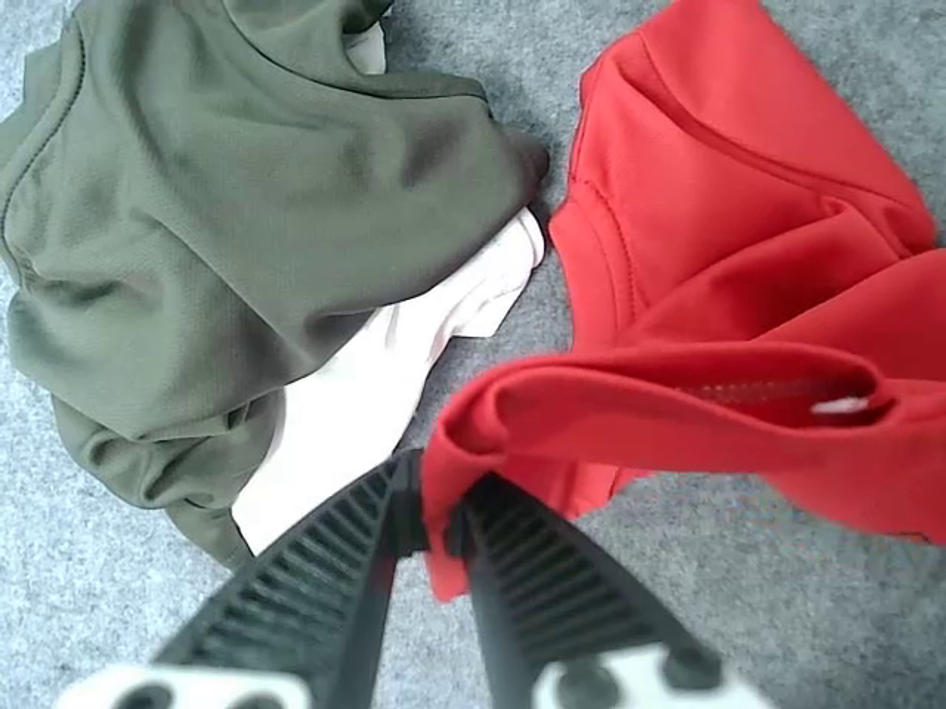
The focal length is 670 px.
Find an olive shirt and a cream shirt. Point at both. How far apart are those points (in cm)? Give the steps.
Olive shirt: pixel (238, 222), depth ≈ 21.1 cm
Cream shirt: pixel (377, 401), depth ≈ 23.9 cm
Gap in the image plane ≈ 7.1 cm
Depth gap = 23.9 - 21.1 = 2.8 cm
Distance = √(gap in the image plane² + depth gap²) = √(7.1² + 2.8²) = 7.6 cm
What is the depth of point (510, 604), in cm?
9.2
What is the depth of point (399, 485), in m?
0.121
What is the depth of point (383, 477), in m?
0.123
